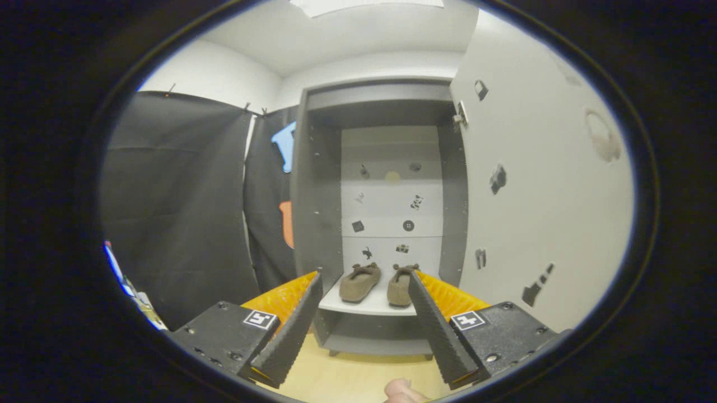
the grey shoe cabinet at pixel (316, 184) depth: 17.8 inches.
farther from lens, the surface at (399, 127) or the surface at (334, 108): The surface at (399, 127).
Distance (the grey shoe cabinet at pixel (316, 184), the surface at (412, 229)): 13.5 inches.
